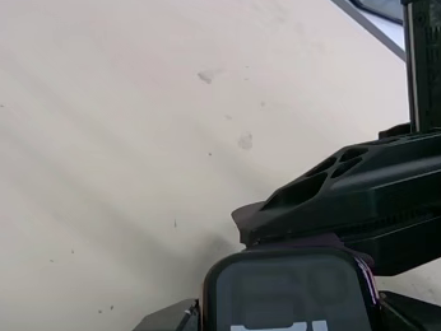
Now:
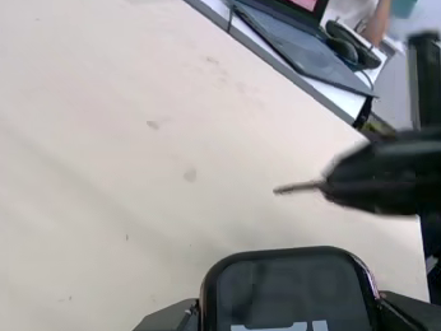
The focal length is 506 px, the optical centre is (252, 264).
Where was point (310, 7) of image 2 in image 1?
out of view
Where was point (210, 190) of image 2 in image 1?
[266, 154]
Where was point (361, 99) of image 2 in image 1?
hidden
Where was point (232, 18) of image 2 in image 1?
out of view
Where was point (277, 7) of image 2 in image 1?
out of view
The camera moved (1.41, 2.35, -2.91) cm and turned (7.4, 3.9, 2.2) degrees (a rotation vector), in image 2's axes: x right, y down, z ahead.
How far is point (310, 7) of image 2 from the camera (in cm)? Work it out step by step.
In image 1: out of view, so can't triangulate
Estimated depth ≈ 85.6 cm
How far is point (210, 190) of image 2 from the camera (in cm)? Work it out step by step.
In image 1: (266, 154)
Lens distortion: small
With the camera's turn undone = (266, 154) rotated by (-7.4, -3.9, -2.2) degrees = (229, 221)
Shift in y = 221 − 190 = 31 px
Pixels from centre = 221 − 264 = -43 px
Depth = (focal length × move down − pixels from centre × move ahead) / shift = (506 × 2.35 − (-43) × (-2.91)) / 31 = (1189.1 − 125.13) / 31 = 1063.97 / 31 = 34.3 cm
